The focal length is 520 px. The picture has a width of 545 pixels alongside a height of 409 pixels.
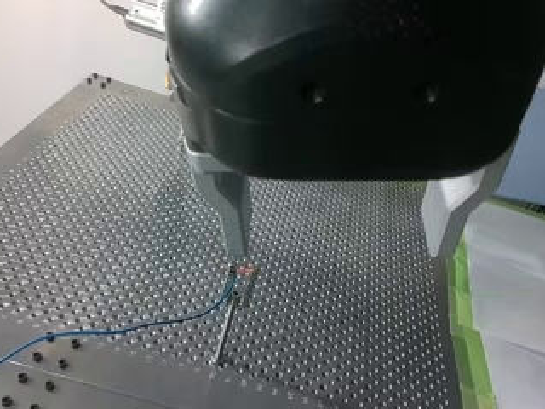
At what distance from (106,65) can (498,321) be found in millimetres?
1382

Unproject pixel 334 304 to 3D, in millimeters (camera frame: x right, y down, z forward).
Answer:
(95, 152, 779)

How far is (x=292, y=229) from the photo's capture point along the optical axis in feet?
2.958

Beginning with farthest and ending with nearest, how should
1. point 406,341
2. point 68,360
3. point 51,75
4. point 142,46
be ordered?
point 51,75, point 142,46, point 406,341, point 68,360

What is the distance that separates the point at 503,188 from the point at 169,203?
0.769 m

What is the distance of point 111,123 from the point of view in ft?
3.391

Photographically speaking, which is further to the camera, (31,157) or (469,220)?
(469,220)

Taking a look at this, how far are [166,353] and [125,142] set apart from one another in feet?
1.575

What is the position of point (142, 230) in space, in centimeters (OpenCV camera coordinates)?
(-20.1, 4.1, 81.3)

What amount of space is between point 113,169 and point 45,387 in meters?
0.428

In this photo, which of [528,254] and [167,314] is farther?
[528,254]

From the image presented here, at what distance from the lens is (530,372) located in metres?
0.764

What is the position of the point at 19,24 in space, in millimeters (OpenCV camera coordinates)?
(-771, -548, 1648)

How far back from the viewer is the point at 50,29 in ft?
5.379

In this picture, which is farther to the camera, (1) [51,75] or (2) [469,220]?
(1) [51,75]

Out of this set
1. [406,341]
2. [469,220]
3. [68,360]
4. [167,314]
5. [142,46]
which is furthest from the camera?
[142,46]

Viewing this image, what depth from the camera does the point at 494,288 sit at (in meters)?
0.907

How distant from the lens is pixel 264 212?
92.2cm

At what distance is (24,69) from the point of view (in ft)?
5.707

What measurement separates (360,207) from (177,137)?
0.388 m

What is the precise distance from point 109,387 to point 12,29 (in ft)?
4.722

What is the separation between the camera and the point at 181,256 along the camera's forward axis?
78.7cm

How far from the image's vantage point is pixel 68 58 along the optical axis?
5.541ft
